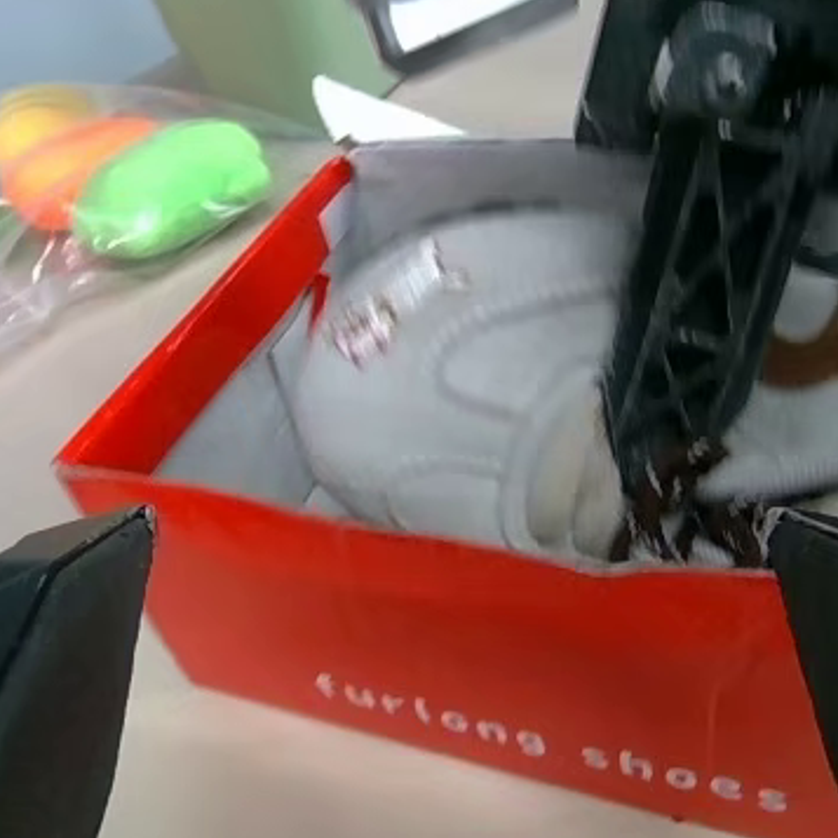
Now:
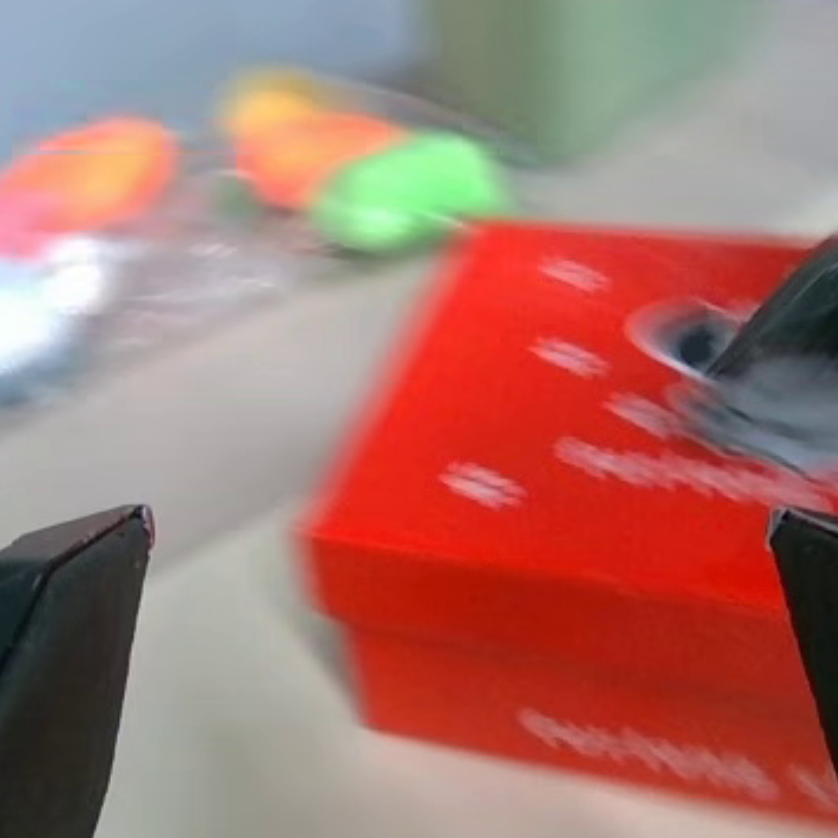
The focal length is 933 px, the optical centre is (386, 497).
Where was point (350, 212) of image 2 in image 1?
[119, 218]
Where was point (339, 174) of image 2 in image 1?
[103, 181]
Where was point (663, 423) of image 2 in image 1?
moved
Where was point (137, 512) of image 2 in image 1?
on the gripper
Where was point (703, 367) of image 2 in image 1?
moved
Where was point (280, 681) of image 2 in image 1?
hidden
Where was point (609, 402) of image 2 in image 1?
moved
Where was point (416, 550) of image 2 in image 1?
hidden
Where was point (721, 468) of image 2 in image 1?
moved
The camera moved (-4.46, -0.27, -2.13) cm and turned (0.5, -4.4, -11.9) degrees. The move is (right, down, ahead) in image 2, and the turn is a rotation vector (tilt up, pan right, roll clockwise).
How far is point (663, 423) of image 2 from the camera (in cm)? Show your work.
Match in image 1: it moved, so can't triangulate
Estimated depth ≈ 21.6 cm
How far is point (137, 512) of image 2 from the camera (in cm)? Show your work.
Match in image 1: it moves with the camera, so can't triangulate
Estimated depth ≈ 10.0 cm
